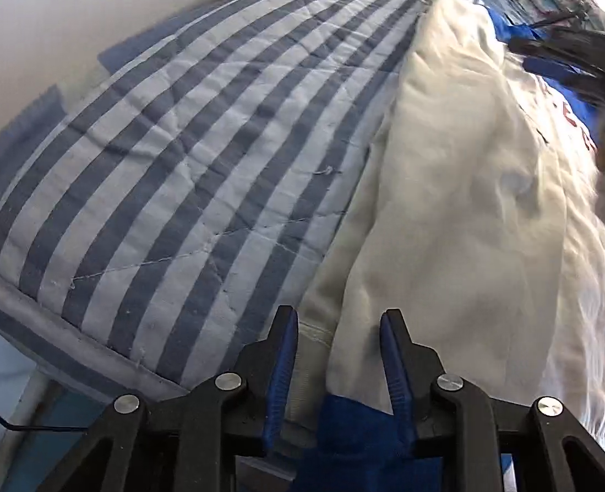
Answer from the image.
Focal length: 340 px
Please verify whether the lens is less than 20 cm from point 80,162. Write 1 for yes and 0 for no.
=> 1
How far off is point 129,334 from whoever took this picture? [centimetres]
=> 10.9 cm.
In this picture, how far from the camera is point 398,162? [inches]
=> 6.9 in.
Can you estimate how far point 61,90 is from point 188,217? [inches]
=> 4.3 in.
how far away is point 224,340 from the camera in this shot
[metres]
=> 0.122 m.
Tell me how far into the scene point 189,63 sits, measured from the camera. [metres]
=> 0.154 m.
